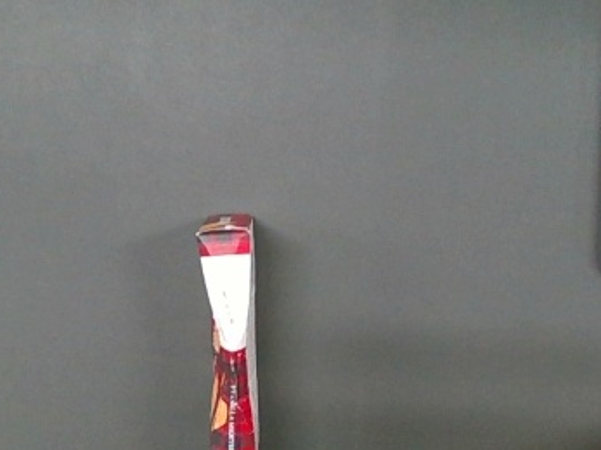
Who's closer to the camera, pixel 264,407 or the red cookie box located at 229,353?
the red cookie box located at 229,353
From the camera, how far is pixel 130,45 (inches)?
around 23.2 inches
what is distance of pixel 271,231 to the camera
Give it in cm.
around 60.6 centimetres
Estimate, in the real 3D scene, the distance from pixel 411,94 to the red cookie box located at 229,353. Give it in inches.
around 10.8 inches
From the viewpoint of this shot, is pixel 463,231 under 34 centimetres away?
no
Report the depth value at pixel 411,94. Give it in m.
around 0.597 metres
